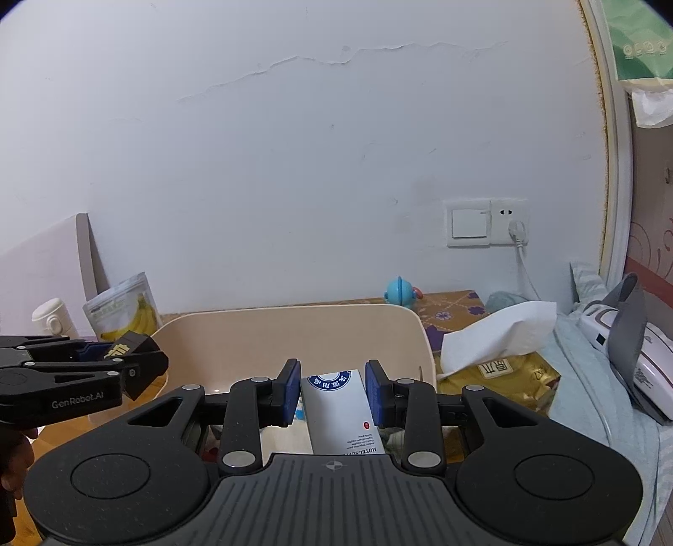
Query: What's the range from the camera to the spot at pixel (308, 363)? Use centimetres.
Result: Roughly 35.0 centimetres from the viewpoint.
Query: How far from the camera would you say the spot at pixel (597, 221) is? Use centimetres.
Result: 48.0 centimetres.
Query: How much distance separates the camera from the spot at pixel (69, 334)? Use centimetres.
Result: Looks like 33.0 centimetres.
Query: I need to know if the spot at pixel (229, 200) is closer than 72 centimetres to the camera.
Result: yes
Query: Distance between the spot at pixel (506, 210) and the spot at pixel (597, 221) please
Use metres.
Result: Roughly 0.247 metres.
